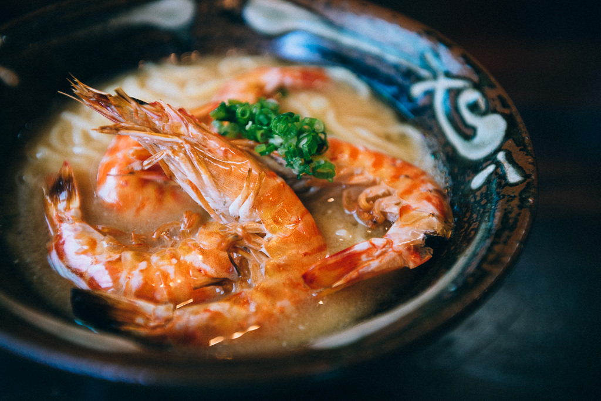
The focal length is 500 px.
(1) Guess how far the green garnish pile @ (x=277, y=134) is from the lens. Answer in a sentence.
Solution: From the lens, the green garnish pile @ (x=277, y=134) is about 180 mm away.
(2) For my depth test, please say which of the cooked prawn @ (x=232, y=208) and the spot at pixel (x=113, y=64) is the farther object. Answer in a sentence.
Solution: Of the cooked prawn @ (x=232, y=208) and the spot at pixel (x=113, y=64), the camera is farther from the spot at pixel (x=113, y=64).
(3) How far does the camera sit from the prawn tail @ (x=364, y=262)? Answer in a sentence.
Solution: Relative to the camera, the prawn tail @ (x=364, y=262) sits at a depth of 158 mm.
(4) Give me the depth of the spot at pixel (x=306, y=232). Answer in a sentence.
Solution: In camera coordinates, the spot at pixel (x=306, y=232) has a depth of 166 mm.
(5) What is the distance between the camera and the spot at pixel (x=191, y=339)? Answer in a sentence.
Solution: Looking through the camera, the spot at pixel (x=191, y=339) is about 144 mm away.
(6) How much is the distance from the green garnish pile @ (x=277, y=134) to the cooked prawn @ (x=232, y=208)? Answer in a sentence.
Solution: In the real scene, the green garnish pile @ (x=277, y=134) and the cooked prawn @ (x=232, y=208) are separated by 32 mm, point to point.
